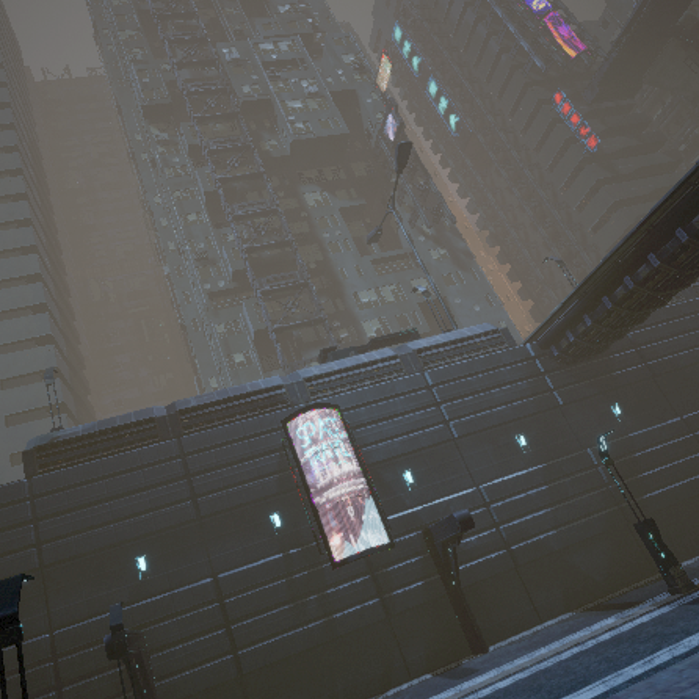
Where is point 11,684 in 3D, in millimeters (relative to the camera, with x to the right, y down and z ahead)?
(-11545, 11421, 14996)

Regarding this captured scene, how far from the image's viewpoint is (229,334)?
4036 cm

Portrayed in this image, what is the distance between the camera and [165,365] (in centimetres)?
7255

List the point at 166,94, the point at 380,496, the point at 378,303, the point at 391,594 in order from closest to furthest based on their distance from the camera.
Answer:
the point at 391,594
the point at 380,496
the point at 378,303
the point at 166,94

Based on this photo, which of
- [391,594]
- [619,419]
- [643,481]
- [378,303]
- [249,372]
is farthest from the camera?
[378,303]

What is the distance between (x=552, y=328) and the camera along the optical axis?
2590 centimetres

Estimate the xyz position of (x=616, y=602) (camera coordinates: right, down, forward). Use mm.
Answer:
(10098, 9708, 19073)

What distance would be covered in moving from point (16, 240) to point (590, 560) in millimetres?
46208

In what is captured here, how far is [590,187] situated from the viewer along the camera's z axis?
5568cm

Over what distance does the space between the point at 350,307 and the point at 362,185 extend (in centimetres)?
1571

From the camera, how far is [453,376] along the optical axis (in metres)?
25.1

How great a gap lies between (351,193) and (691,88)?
39.6 metres

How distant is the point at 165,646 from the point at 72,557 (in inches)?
193

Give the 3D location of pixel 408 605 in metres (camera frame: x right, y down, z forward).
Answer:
(2.29, 10.18, 19.08)

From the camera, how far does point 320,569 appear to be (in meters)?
19.1

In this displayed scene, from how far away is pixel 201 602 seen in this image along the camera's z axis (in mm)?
17557

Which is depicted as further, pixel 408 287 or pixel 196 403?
pixel 408 287

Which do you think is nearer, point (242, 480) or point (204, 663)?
point (204, 663)

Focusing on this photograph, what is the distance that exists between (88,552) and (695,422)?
2890 cm

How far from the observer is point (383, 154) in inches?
2154

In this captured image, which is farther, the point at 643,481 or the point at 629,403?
the point at 629,403

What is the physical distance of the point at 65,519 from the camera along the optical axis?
59.2ft

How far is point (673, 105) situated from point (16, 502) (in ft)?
266
